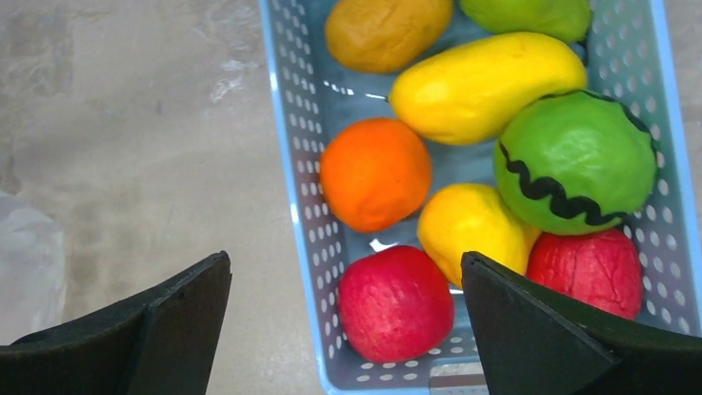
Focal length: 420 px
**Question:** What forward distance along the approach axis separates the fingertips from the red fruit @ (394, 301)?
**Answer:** 0.041 m

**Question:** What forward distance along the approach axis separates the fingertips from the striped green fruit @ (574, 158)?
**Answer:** 0.069 m

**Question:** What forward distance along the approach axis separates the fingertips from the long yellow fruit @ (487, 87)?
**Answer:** 0.136 m

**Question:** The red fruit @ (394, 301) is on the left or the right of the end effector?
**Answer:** Right

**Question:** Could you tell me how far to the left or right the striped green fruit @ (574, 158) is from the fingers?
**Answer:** Right by 0.112 m

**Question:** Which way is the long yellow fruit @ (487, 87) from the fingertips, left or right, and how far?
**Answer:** Right by 0.085 m

